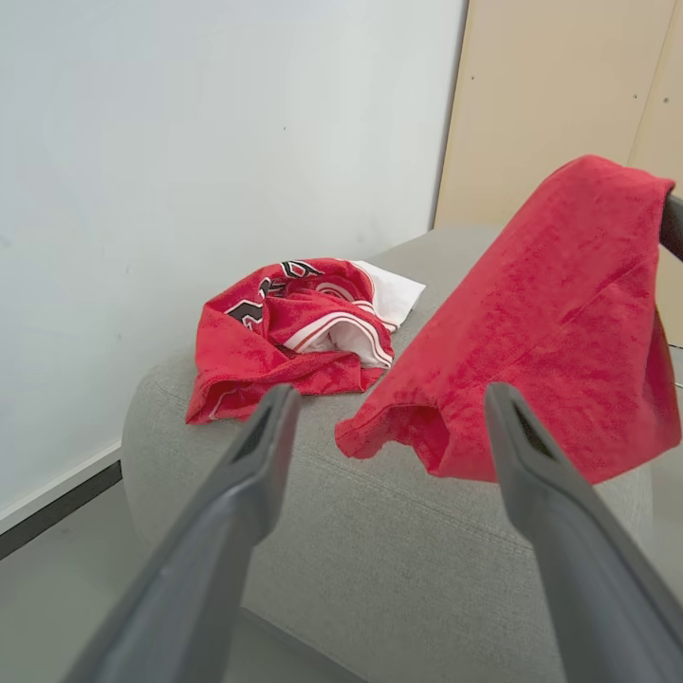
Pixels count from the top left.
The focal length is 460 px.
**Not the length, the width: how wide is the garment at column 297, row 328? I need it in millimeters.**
138 millimeters

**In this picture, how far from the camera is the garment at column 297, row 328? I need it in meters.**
0.450 meters

